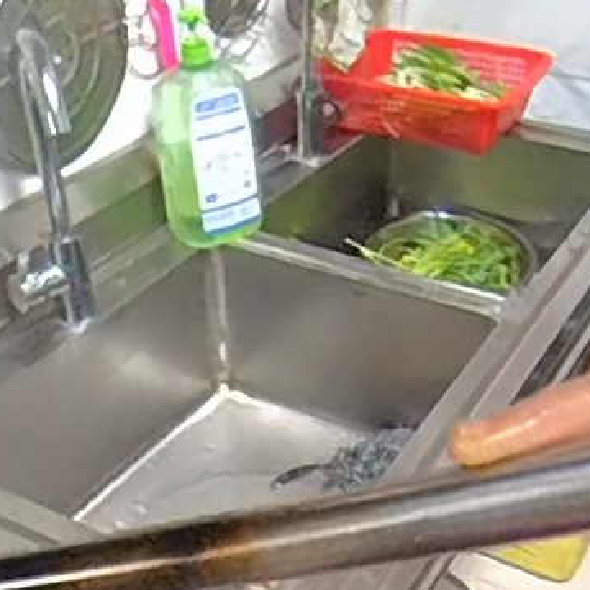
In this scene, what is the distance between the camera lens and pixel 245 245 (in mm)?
1297

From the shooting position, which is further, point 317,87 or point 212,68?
point 317,87

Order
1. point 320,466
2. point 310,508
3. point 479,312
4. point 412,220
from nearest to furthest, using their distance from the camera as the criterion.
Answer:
point 310,508 < point 479,312 < point 320,466 < point 412,220

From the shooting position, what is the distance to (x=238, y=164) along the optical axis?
1296 millimetres

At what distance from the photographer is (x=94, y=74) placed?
1.255 m

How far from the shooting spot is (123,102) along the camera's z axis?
1.328 m

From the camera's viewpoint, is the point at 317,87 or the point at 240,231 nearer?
the point at 240,231

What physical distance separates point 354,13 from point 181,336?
0.496 metres

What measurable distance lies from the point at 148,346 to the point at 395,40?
0.694 meters

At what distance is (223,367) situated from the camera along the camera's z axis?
4.760 ft

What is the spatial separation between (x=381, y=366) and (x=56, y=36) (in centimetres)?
56.5

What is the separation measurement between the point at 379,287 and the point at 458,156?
449 millimetres

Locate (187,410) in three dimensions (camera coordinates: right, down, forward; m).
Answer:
(-0.152, 0.164, 1.453)

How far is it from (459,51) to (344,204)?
31.4 centimetres

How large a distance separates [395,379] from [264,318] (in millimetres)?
193

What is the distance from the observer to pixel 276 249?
1.291 metres

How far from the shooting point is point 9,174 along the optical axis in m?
1.183

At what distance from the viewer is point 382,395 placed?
137.1cm

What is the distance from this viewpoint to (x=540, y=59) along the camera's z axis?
165.6cm

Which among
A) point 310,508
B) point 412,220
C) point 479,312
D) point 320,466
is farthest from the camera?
point 412,220

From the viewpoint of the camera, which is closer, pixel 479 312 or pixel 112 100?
pixel 479 312

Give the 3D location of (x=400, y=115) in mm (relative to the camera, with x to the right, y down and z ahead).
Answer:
(160, -271, 1549)

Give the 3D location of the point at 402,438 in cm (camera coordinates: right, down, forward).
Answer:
(13.8, 18.4, 130.8)
